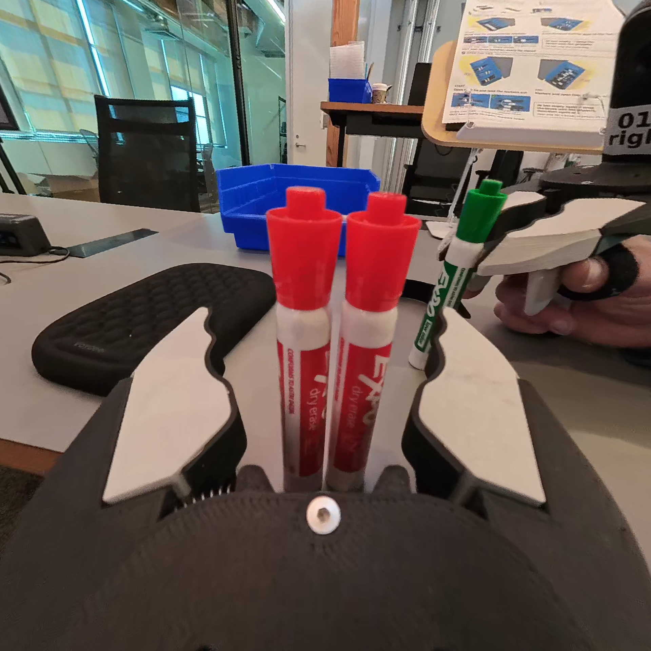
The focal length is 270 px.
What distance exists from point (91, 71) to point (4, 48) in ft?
3.33

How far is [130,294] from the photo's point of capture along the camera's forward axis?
23.3cm

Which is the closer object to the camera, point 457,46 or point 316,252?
point 316,252

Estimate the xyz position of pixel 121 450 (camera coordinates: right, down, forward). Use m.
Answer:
(-0.047, 0.029, 0.062)

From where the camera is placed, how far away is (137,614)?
0.129ft

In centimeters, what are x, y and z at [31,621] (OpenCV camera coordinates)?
(-4.4, 4.4, 4.1)

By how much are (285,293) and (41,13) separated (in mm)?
6485

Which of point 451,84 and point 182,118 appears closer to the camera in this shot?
point 451,84

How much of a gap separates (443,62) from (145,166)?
3.628 ft

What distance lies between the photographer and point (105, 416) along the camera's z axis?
2.76 inches

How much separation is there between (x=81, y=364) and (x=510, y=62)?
75.0cm

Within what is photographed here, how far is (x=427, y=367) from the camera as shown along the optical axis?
0.10 meters

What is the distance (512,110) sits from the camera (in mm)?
461

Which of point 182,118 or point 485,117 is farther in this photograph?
point 182,118

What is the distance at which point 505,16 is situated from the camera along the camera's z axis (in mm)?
533

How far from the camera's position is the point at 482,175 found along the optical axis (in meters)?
2.00

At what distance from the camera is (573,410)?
0.17m

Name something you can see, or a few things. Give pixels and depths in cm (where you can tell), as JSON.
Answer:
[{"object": "grey table", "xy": [123, 281]}, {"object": "blue bin", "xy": [254, 225], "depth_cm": 37.3}]
